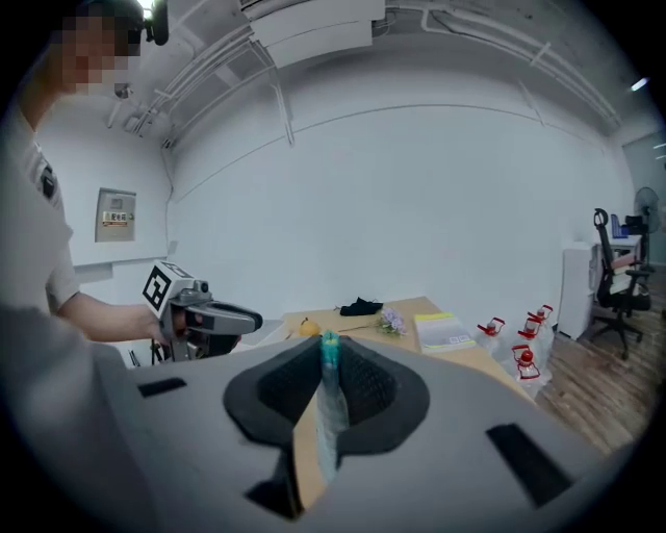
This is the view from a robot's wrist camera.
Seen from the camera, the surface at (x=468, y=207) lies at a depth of 82.5 cm.
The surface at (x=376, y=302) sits 100.6 cm from the camera.
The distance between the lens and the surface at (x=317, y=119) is 99.1 cm.
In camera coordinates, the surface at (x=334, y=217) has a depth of 101.7 cm.
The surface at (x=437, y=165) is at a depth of 84.6 cm.
